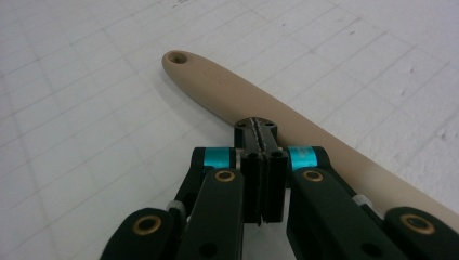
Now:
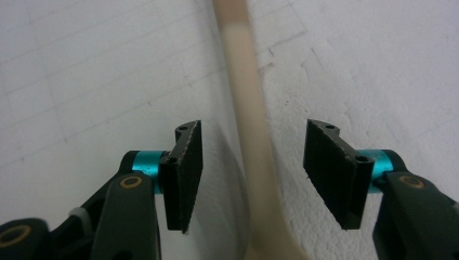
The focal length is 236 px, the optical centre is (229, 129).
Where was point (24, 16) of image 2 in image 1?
[173, 130]
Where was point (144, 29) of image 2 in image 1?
[318, 116]
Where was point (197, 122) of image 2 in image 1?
on the gripper
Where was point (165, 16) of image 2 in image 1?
[332, 99]
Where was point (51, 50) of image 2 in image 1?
hidden
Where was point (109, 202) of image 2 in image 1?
on the gripper
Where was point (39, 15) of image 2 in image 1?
[190, 126]
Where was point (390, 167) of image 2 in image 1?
on the gripper
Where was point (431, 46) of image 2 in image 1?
out of view
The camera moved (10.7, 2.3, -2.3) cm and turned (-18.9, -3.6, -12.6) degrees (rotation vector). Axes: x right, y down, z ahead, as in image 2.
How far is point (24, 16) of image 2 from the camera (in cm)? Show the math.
Match in image 1: (173, 130)
Lens distortion: small
Corrected for the turn = (173, 130) rotated by (18.9, 3.6, 12.6) degrees = (196, 39)
Shift in x = 196 - 24 = 172 px
Pixels from centre = 196 - 229 = -33 px
Depth = (focal length × move right - pixels from centre × move ahead) / shift = (236 × 10.7 - (-33) × (-2.3)) / 172 = (2525.2 - 75.9) / 172 = 2449.3 / 172 = 14.2 cm
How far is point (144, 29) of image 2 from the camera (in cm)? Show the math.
Match in image 1: (318, 116)
Lens distortion: small
Corrected for the turn = (318, 116) rotated by (18.9, 3.6, 12.6) degrees = (351, 57)
Shift in x = 351 - 144 = 207 px
Pixels from centre = 351 - 229 = 122 px
Depth = (focal length × move right - pixels from centre × move ahead) / shift = (236 × 10.7 - 122 × (-2.3)) / 207 = (2525.2 - (-280.6)) / 207 = 2805.8 / 207 = 13.6 cm
